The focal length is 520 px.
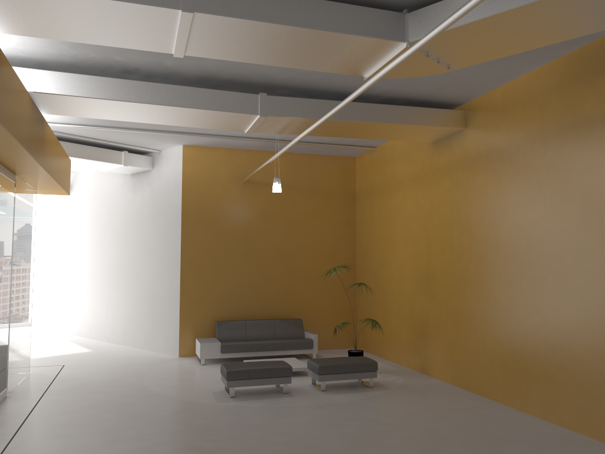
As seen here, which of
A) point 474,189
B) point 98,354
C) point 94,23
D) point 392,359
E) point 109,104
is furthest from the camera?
point 98,354

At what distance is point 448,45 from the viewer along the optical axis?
5191mm

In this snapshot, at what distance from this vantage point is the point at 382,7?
522 cm

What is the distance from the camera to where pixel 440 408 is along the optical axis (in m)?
7.09

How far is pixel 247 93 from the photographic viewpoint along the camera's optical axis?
286 inches

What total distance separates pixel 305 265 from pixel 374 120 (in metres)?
4.90

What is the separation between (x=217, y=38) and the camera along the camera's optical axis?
16.5 feet

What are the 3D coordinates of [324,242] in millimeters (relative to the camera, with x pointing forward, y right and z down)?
(12109, 498, 362)

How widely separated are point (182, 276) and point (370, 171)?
15.4ft

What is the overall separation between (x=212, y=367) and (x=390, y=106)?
5720mm

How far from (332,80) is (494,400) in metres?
5.09

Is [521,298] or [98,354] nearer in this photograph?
[521,298]

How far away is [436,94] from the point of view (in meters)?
7.89

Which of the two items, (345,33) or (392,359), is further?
(392,359)

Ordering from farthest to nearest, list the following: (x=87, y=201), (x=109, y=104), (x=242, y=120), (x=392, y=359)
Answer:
(x=87, y=201) → (x=392, y=359) → (x=242, y=120) → (x=109, y=104)

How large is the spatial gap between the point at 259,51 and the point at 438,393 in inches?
220

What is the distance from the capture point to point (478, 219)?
26.1 ft

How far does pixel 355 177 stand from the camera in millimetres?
12457

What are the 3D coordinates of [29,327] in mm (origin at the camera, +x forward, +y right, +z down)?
(9220, -4809, 1762)

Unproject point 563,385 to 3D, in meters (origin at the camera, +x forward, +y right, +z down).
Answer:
(6.29, 3.14, 1.90)

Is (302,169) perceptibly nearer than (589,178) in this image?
No

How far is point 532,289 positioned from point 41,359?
30.6 ft

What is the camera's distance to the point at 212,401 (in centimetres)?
743
